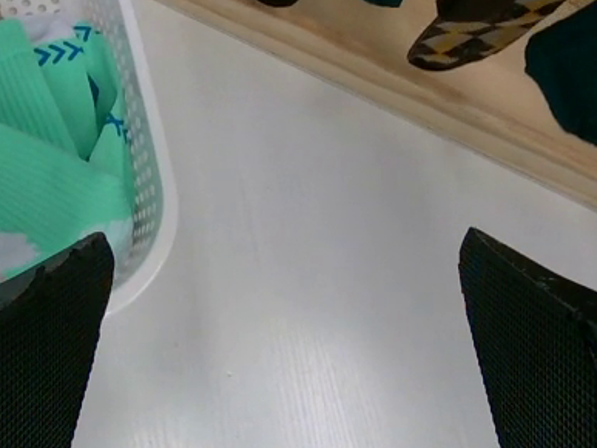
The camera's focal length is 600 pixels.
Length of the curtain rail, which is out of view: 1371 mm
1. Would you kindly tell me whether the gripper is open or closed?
The gripper is open.
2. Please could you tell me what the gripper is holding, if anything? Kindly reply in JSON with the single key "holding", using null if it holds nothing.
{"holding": null}
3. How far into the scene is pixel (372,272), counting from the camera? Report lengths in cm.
About 49.1 cm.
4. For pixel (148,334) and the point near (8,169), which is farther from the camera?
Pixel (148,334).
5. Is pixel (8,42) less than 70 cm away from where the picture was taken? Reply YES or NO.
YES.
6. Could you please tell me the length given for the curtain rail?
The curtain rail's length is given as 1371 mm.
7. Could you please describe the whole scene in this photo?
A white plastic basket with small holes sits at the left on a pale, smooth surface, holding mint-green fabric with white areas and dark blue markings. Along the top right is a light wooden edge, with dark fabric items beyond it, one of them in a checkered pattern. Two black, textured gripper fingers reach in from the lower left and lower right.
